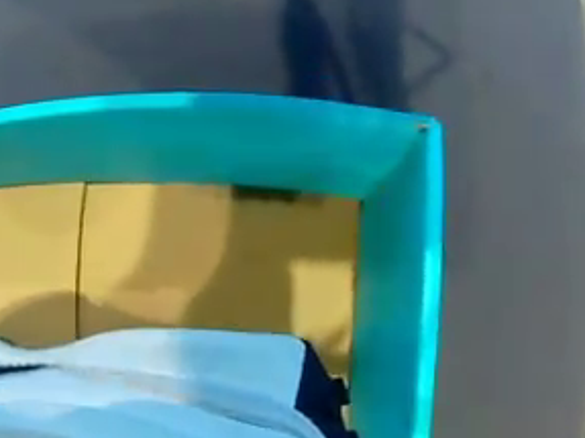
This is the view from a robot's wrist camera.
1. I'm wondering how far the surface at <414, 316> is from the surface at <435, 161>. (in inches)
2.7 inches.
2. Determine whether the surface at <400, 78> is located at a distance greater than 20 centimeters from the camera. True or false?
True.
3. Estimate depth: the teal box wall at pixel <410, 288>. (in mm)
190 millimeters.
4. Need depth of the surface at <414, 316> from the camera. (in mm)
181 millimeters.
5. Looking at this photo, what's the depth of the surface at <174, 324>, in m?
0.297 meters.
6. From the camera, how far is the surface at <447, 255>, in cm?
32.0 centimeters.
